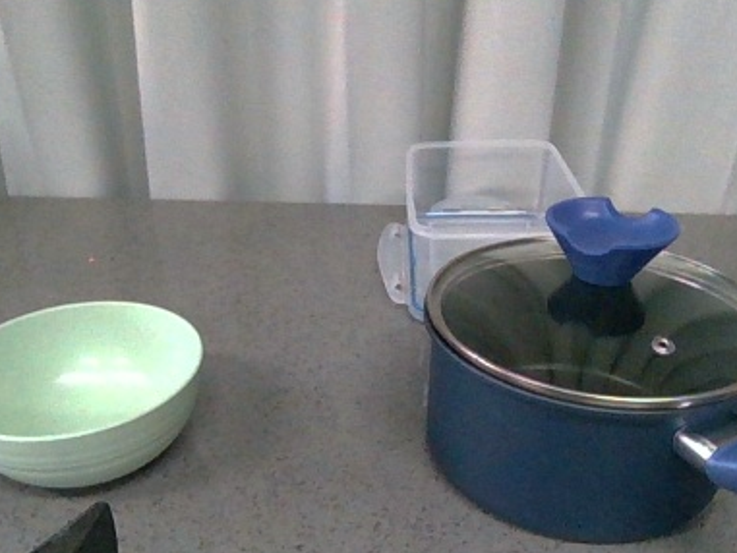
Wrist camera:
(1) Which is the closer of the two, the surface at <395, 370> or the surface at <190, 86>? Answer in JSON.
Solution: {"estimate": "surface at <395, 370>"}
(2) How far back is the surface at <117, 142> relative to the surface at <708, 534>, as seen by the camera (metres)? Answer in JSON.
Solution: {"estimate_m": 0.430}
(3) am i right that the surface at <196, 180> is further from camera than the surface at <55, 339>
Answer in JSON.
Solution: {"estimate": true}
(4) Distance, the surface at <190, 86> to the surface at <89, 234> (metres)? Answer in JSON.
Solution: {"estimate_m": 0.171}
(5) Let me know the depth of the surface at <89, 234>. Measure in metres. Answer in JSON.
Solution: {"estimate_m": 0.710}
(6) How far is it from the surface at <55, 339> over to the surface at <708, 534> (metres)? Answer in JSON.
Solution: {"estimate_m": 0.374}
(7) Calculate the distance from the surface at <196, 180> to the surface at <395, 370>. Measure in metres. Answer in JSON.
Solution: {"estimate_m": 0.382}
